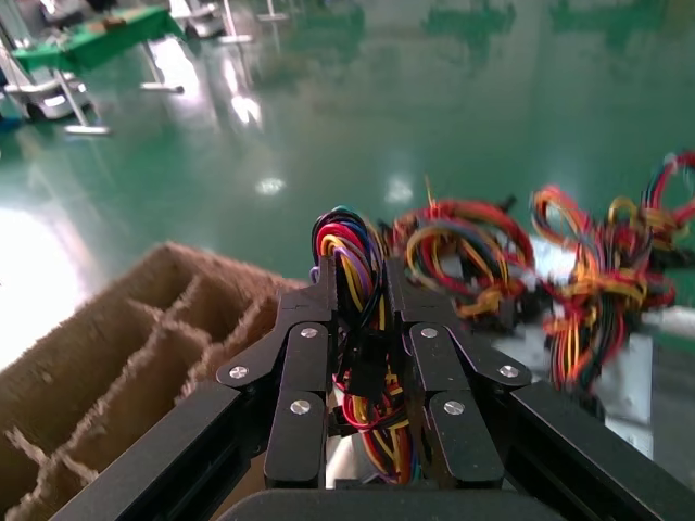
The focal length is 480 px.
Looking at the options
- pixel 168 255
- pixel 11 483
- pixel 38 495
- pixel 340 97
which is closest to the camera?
pixel 38 495

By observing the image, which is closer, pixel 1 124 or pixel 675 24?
pixel 675 24

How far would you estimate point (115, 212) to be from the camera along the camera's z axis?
2832 millimetres

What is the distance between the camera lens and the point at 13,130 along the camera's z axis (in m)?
4.269

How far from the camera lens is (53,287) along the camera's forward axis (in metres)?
2.379

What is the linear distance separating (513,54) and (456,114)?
1.045 meters

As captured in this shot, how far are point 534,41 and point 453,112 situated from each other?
1.289 m

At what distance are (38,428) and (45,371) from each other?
0.226 ft

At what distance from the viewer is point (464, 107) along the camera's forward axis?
304.6 cm

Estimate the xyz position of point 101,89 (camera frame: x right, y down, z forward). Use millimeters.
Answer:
(-2487, -1731, 4687)

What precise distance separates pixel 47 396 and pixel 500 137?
8.561ft

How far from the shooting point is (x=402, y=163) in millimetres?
2673

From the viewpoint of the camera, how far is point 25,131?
4208 millimetres

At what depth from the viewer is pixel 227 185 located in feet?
9.297

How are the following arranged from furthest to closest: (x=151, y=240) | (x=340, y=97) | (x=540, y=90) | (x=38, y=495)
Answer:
1. (x=340, y=97)
2. (x=540, y=90)
3. (x=151, y=240)
4. (x=38, y=495)

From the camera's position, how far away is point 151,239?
2.537 m

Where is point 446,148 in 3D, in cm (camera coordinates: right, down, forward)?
(55.9, -63.5, 270.7)

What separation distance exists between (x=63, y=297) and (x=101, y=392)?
200.2 cm

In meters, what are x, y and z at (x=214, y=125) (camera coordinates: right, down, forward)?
(-1.005, -1.021, 3.545)

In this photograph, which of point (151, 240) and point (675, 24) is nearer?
point (151, 240)

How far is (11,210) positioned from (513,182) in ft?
10.400

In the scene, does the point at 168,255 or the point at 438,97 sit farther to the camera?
the point at 438,97

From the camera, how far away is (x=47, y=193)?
3189 millimetres
